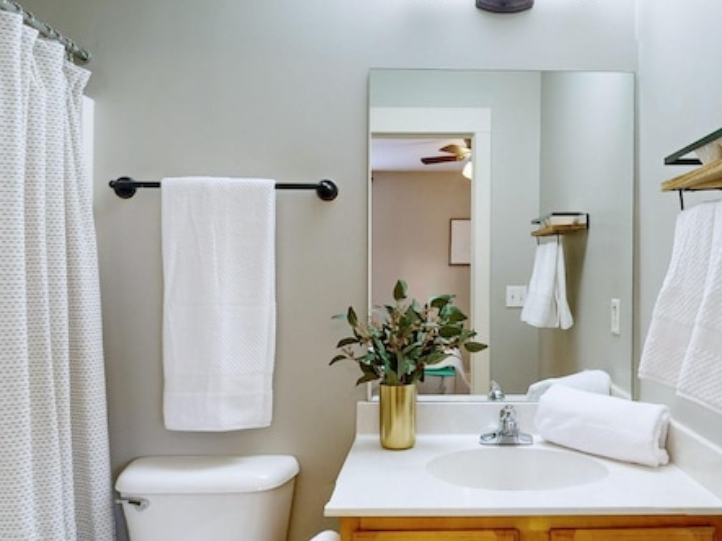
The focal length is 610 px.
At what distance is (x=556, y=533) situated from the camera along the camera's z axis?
4.05ft

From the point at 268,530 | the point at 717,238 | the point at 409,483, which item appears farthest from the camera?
the point at 268,530

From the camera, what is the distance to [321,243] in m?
1.81

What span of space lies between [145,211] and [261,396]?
0.63 m

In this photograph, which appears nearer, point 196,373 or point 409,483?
point 409,483

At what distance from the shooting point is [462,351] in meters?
1.75

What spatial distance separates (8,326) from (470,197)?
3.86ft

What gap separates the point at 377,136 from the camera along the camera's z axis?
70.6 inches

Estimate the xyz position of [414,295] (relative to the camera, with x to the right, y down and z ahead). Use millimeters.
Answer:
(159, 74, 1794)

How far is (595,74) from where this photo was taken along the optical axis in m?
1.77

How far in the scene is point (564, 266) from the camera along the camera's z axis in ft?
5.75

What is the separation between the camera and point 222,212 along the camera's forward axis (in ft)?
5.71

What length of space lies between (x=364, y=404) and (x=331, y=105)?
873mm

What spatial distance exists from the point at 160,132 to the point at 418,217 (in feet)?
2.56

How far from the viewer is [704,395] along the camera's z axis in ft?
3.26

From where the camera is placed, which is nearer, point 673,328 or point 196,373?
point 673,328

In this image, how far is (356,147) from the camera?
180 cm

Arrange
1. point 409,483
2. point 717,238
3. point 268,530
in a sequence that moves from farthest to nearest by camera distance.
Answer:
point 268,530, point 409,483, point 717,238

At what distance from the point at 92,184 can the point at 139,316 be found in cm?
40

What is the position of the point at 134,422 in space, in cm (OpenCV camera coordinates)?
(-65, 44, 184)

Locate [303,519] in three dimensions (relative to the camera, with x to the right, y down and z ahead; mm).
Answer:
(-163, 726, 1815)

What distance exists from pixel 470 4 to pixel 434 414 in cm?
121
